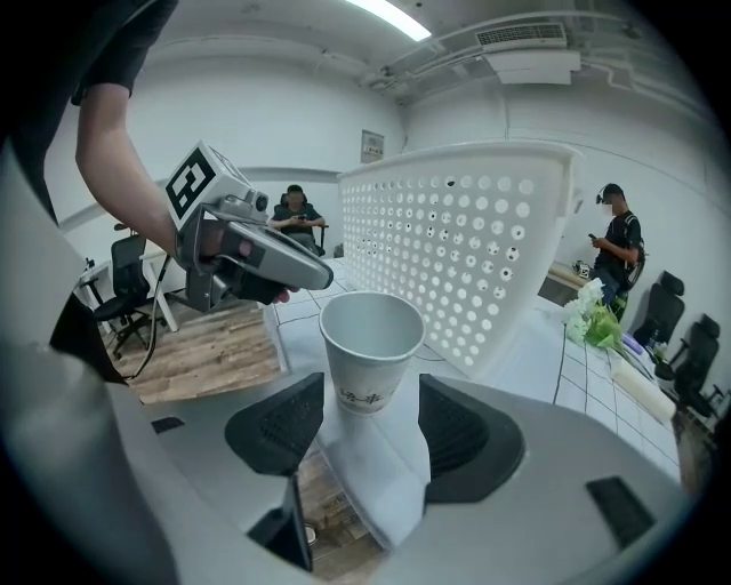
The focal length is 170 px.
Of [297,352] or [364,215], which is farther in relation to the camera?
[364,215]

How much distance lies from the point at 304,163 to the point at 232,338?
2250 mm

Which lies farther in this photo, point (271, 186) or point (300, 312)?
point (271, 186)

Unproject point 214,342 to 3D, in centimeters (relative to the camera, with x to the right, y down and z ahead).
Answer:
(-122.5, 39.8, 109.3)

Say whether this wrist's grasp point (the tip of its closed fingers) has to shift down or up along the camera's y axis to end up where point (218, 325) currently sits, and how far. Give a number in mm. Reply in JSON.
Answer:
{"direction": "down", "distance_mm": 242}

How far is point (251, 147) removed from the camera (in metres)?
1.484

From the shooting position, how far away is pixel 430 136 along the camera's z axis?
2.129m

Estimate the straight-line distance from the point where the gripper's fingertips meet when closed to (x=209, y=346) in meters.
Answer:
1.581

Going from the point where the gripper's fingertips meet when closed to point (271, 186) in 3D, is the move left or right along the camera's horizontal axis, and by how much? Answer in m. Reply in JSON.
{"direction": "left", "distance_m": 1.241}

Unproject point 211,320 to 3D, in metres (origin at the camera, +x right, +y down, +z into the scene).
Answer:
(-1.483, 0.267, 1.319)

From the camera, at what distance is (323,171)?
2.171m

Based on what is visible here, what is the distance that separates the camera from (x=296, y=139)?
1722 millimetres

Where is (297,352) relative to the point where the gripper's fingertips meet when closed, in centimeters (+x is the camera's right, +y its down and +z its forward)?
(-8.5, 2.7, 10.8)

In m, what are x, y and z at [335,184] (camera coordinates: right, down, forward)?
(-0.475, -1.639, 2.345)

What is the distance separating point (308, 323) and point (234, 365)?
115.1cm

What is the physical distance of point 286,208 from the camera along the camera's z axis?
1.892 m

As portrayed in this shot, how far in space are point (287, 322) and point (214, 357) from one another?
1.275 m

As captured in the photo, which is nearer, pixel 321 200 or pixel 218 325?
pixel 218 325

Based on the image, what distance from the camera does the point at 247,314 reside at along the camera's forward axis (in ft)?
4.809

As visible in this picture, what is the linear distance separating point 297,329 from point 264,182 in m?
2.468

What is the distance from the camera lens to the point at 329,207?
245.3cm

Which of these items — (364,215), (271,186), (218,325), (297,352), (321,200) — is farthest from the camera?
(321,200)

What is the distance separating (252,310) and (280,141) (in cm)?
209.2

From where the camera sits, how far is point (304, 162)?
192.2 cm

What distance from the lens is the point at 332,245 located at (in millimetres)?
2754

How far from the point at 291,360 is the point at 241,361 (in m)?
1.172

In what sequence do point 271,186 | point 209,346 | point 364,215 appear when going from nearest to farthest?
point 364,215
point 209,346
point 271,186
